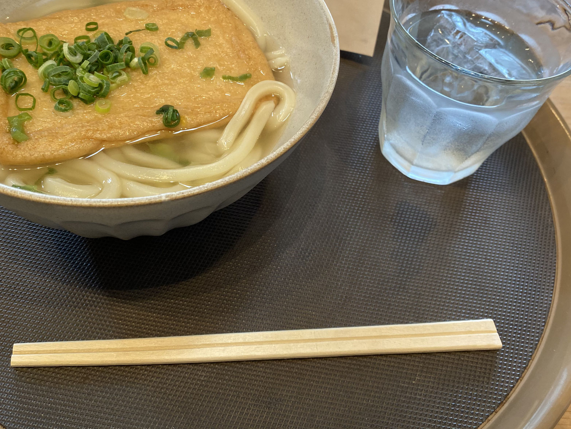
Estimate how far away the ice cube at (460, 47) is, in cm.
35.0
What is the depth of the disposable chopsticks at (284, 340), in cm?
26.5
